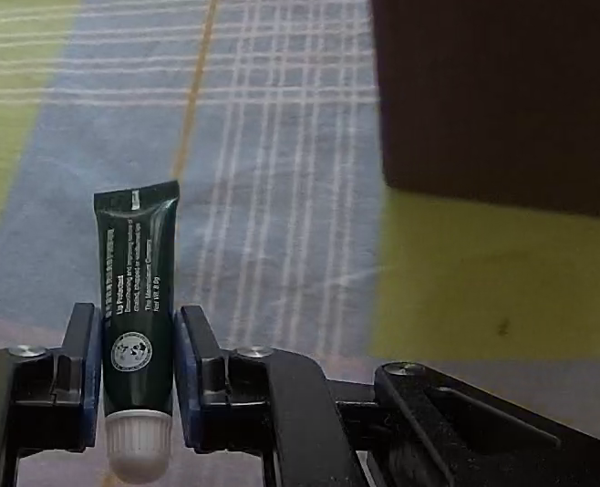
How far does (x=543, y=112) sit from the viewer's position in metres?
0.175

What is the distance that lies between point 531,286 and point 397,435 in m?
0.143

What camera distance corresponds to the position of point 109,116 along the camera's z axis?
0.263m

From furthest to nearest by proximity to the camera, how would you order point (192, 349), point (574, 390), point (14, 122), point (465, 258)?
point (14, 122)
point (465, 258)
point (574, 390)
point (192, 349)

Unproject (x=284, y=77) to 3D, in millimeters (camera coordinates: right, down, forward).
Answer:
(-5, -64, 262)

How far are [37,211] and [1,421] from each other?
189mm

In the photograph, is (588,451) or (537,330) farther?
(537,330)

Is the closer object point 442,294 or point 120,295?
point 120,295

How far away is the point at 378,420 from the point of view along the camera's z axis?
0.301 feet

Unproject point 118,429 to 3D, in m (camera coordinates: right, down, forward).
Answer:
(-0.031, 0.034, 0.116)

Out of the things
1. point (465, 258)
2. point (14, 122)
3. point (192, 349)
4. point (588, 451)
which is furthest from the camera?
point (14, 122)

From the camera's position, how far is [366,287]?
22.1cm

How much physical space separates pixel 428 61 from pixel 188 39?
0.460ft

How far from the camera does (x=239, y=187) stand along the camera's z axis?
0.795 feet

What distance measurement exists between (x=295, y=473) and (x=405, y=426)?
0.060 feet

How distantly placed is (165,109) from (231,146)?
0.034 meters

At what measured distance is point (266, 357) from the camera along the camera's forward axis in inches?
3.99

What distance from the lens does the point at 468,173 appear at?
8.41 inches

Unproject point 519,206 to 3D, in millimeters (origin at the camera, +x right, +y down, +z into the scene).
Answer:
(75, -11, 225)

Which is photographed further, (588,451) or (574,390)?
(574,390)

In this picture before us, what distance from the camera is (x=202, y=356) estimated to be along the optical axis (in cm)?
10.6

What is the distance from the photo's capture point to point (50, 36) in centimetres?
28.7

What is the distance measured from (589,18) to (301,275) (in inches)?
4.88
